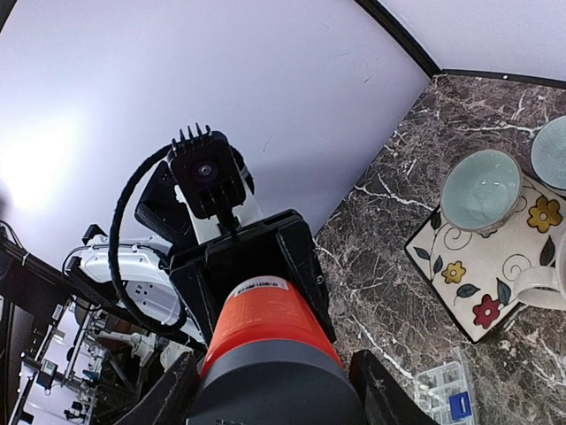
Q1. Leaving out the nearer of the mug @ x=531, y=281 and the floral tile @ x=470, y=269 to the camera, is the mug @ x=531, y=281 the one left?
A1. no

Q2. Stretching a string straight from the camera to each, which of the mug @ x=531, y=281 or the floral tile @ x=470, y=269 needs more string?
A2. the floral tile

